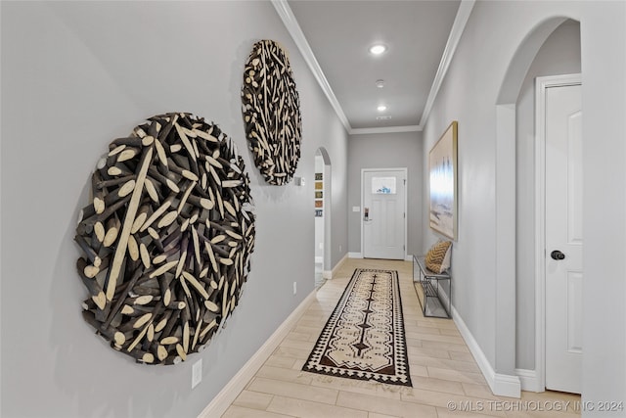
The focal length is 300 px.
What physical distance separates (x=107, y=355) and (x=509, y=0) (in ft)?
8.28

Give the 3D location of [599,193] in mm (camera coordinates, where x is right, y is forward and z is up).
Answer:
(879, 918, 48)

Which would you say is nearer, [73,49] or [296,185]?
[73,49]

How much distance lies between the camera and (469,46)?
2453mm

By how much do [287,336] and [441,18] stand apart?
3.12 metres

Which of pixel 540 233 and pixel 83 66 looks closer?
pixel 83 66

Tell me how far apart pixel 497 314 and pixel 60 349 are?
7.20 feet

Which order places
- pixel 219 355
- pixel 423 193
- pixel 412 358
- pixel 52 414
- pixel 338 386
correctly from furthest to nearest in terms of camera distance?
pixel 423 193, pixel 412 358, pixel 338 386, pixel 219 355, pixel 52 414

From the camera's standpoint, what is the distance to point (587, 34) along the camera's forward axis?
0.97 meters

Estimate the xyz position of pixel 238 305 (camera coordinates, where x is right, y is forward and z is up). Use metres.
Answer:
(-0.45, 1.82, -0.59)

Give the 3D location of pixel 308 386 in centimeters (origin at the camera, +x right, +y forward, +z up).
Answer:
(-3, 195, -116)

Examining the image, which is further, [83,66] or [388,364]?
[388,364]

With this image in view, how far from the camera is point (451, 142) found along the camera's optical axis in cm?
303

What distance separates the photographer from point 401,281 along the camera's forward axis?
4.59 metres

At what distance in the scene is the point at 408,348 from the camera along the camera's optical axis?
8.14 ft

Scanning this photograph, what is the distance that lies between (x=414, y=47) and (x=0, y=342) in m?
3.62

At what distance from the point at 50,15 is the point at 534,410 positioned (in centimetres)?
280

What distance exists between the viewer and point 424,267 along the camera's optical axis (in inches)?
140

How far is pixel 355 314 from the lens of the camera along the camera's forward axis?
3201 mm

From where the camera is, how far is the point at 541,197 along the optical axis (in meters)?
1.87

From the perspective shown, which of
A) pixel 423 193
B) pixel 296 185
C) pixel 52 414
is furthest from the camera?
pixel 423 193

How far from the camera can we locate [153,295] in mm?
1094

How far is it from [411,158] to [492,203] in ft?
14.8
